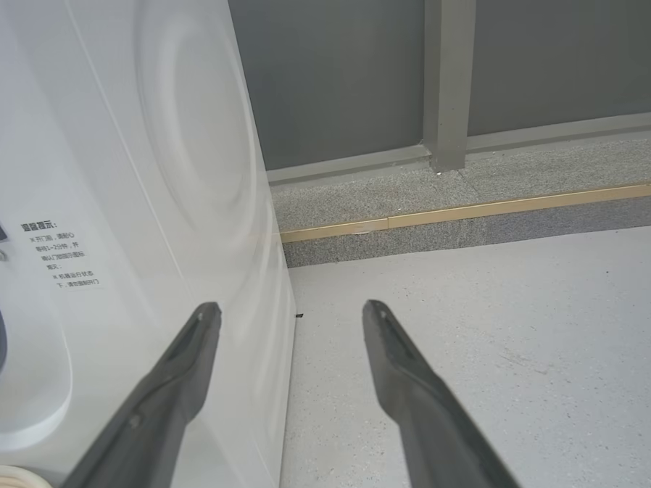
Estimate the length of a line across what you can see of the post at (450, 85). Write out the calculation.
True span ≈ 11.7 cm
Edge pixels: (424, 85), (471, 86)
Span in the image = √((471 − 424)² + (86 − 85)²) = 47 px
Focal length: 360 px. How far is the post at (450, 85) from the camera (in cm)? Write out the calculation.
Depth = focal length × true span ÷ span in the image = 360 × 11.7 ÷ 47 = 89.6 cm
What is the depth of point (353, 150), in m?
1.081
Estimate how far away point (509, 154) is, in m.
1.048
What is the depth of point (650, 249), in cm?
80.2
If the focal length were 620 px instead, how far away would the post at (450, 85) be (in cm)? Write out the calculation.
Depth = focal length × true span ÷ span in the image = 620 × 11.7 ÷ 47 = 154.3 cm
